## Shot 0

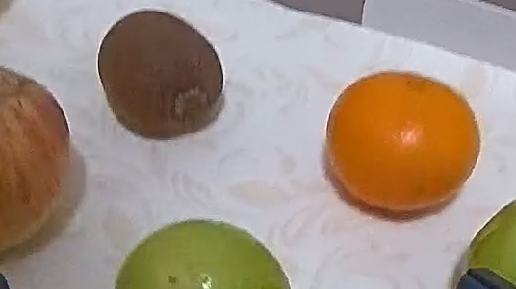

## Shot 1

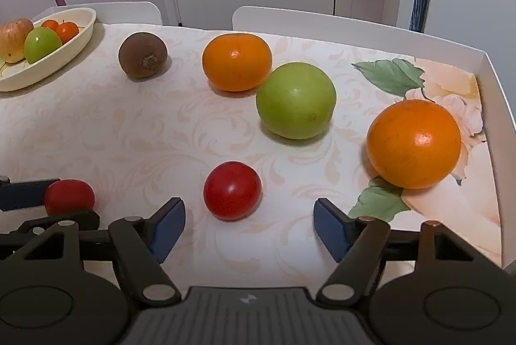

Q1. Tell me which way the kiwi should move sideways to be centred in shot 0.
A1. right

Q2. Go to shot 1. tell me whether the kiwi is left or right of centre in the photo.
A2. left

